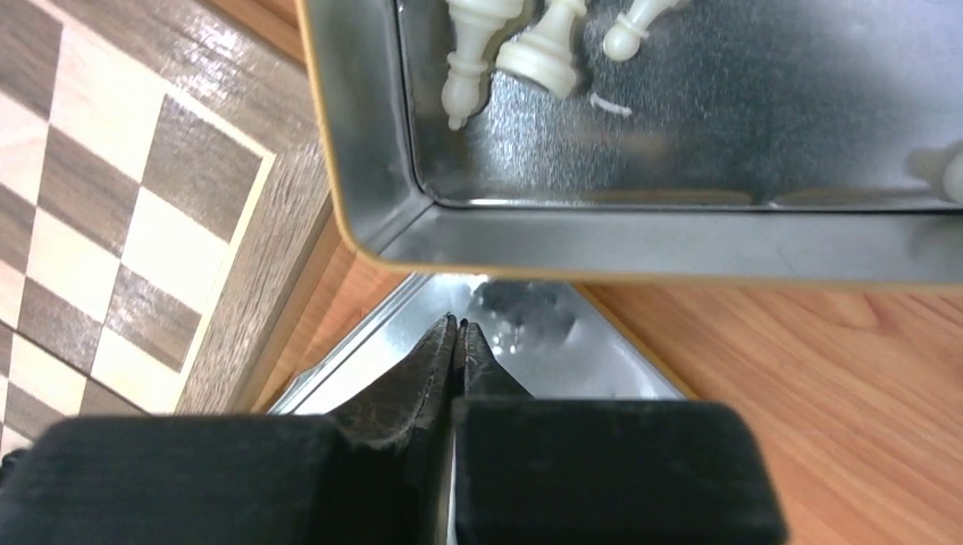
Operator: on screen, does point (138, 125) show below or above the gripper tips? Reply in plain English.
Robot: Point (138, 125) appears above the gripper tips in the image.
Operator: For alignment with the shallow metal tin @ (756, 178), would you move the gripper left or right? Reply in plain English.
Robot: Measured against the claw, the shallow metal tin @ (756, 178) lies right.
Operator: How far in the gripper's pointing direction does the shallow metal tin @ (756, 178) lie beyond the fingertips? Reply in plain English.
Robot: Along where the gripper points, the separation between its tips and the shallow metal tin @ (756, 178) is 0.018 m.
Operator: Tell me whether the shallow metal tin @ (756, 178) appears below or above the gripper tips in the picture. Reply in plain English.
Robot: In the picture, the shallow metal tin @ (756, 178) is above the gripper tips.
